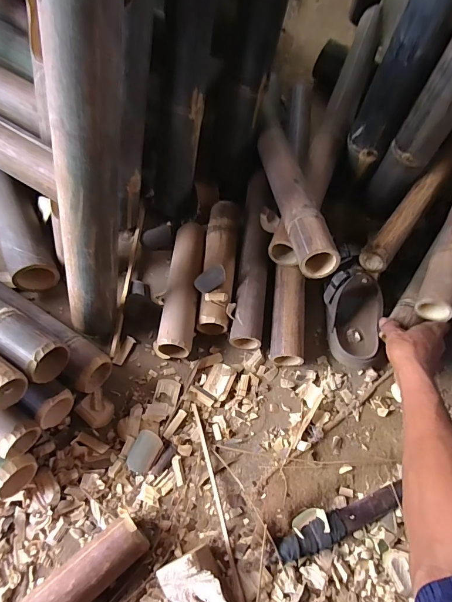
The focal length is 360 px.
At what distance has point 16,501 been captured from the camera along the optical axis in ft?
1.525

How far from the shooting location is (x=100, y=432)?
1.735ft

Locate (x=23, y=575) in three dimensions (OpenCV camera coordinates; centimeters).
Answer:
(-27.0, 36.6, 42.1)

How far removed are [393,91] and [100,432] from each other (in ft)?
2.220

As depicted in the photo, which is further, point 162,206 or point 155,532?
point 162,206

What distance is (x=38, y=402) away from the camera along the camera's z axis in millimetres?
463

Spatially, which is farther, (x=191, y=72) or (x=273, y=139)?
(x=273, y=139)

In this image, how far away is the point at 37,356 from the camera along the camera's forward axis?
44.7cm

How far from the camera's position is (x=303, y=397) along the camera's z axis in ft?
1.874

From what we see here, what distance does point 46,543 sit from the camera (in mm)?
442

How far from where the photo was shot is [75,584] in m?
0.376

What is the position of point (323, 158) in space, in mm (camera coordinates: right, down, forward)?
(168, -235, 678)

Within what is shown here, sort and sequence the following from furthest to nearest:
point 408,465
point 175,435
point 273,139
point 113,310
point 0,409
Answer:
point 273,139 > point 113,310 > point 175,435 > point 0,409 > point 408,465

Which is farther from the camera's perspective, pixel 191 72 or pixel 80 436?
pixel 191 72

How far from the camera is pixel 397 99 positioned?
611 mm

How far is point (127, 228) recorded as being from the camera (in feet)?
2.348

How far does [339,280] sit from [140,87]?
41.8 cm

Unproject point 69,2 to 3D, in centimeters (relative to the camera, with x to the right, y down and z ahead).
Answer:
(-12.8, -23.7, 34.2)

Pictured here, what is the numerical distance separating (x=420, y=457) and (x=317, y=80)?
0.885m

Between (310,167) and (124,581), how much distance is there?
0.705 metres

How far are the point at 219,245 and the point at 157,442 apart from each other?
13.76 inches

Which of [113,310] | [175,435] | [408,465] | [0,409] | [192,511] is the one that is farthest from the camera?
[113,310]

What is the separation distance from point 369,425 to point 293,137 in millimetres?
592
